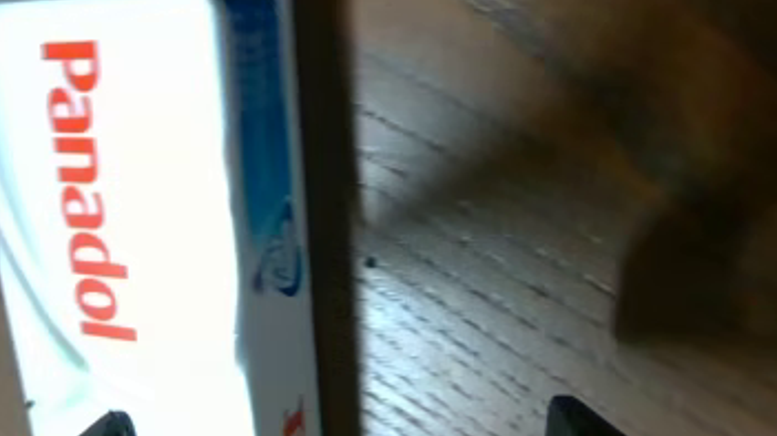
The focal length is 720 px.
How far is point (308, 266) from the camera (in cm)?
12.5
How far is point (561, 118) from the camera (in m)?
0.102
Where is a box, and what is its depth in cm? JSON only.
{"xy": [127, 82], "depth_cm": 10.1}
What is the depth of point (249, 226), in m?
0.104
